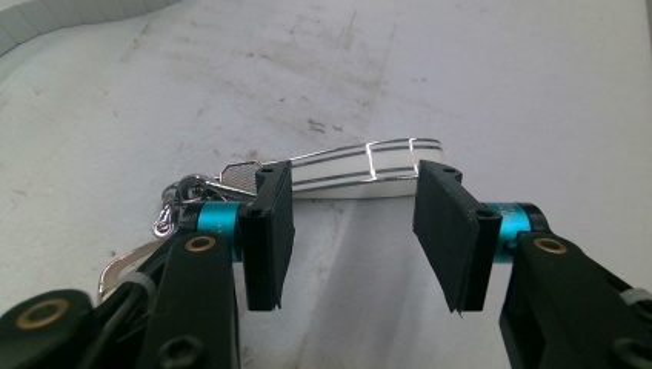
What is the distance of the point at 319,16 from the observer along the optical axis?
7.01 inches

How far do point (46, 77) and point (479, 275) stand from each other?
0.632ft

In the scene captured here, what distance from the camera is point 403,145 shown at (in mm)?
120

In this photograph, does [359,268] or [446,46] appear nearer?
[359,268]

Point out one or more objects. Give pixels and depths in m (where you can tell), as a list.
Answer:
- white keychain strap [362, 163]: 0.129 m
- silver clasp [180, 202]

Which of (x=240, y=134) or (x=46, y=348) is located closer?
(x=46, y=348)

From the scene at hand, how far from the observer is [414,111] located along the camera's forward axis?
0.159 m

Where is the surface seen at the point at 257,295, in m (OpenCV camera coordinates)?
(-0.016, 0.027, 0.080)

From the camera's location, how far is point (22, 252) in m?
0.122

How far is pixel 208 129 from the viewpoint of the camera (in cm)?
14.7

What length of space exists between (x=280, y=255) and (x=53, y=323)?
0.046 metres

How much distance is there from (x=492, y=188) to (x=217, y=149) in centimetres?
12.1

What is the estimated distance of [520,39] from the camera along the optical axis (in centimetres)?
18.3

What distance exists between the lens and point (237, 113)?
0.497 feet

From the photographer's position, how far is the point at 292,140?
14.8 cm

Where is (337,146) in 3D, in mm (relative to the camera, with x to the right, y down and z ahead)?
(5, -17, 149)

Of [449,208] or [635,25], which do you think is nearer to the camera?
[449,208]

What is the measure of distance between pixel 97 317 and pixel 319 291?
80 millimetres
